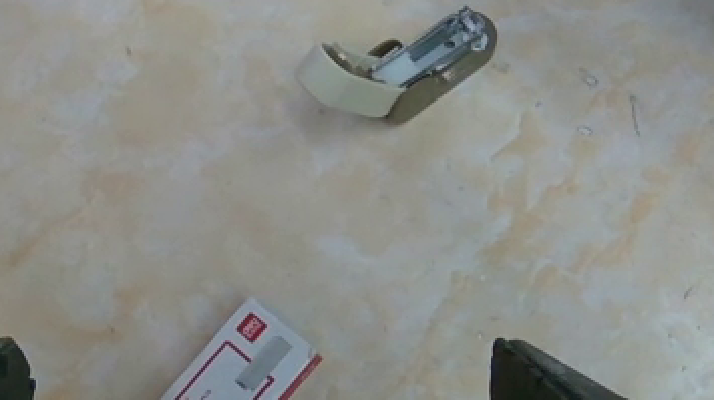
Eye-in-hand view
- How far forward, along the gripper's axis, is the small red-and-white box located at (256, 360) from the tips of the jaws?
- about 9.5 centimeters
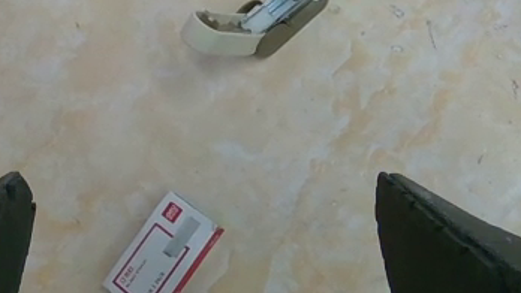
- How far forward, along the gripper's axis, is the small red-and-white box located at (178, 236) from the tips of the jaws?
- about 8.2 centimeters
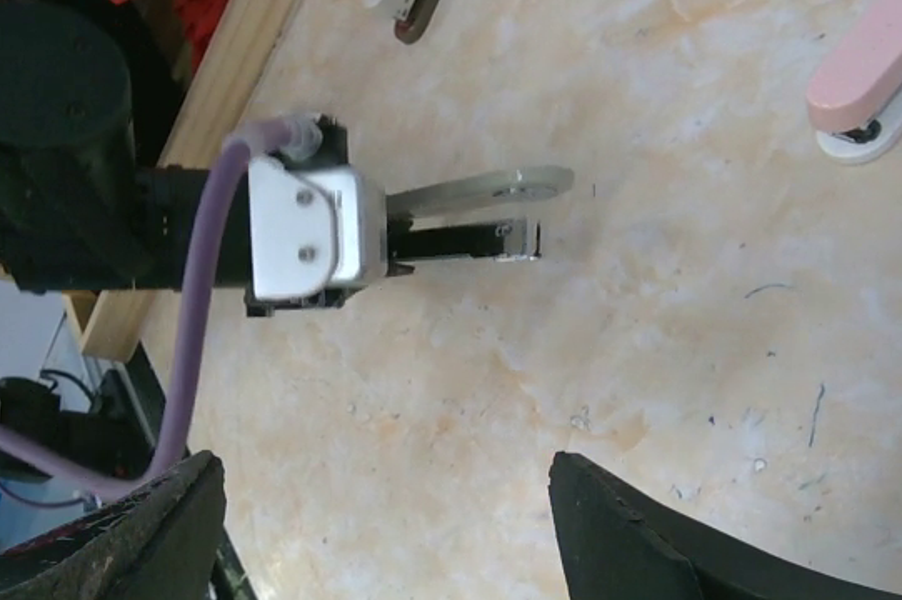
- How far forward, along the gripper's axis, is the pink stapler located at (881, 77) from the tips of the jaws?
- about 13.7 centimeters
